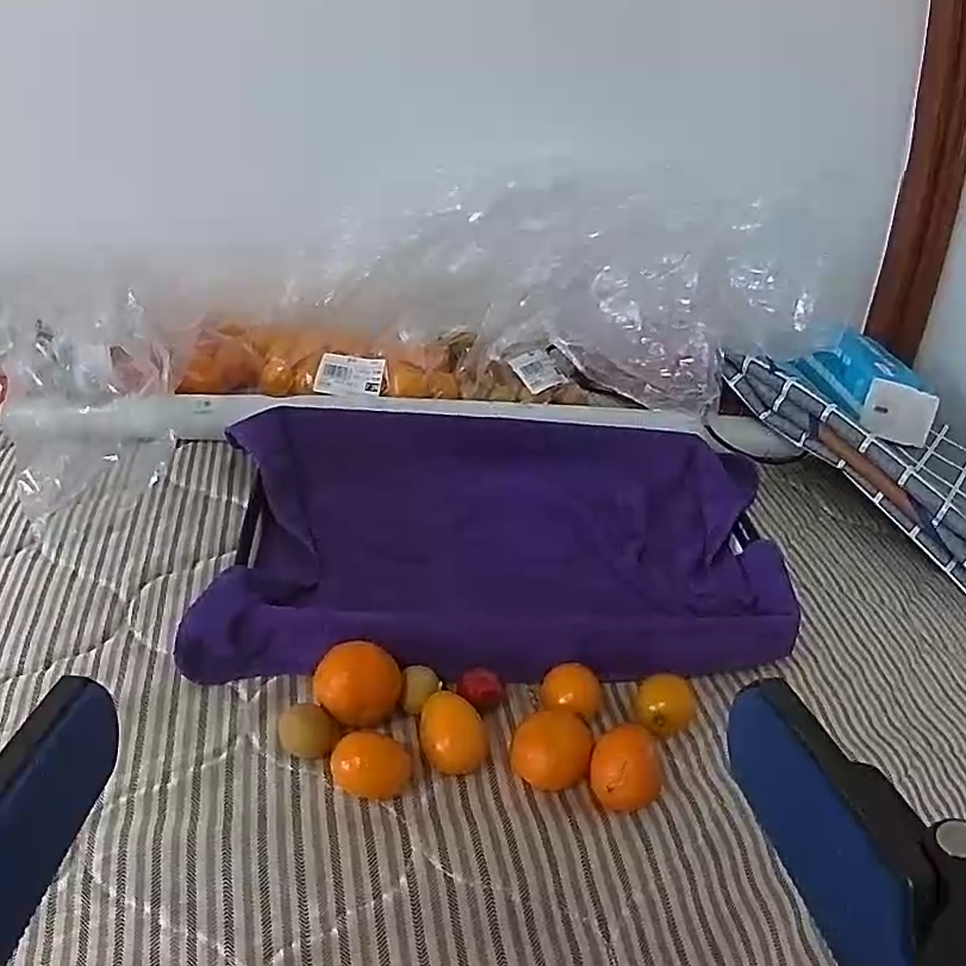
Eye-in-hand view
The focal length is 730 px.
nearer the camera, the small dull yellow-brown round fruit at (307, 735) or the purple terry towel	the small dull yellow-brown round fruit
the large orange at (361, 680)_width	42 millimetres
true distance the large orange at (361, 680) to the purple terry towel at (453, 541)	151 millimetres
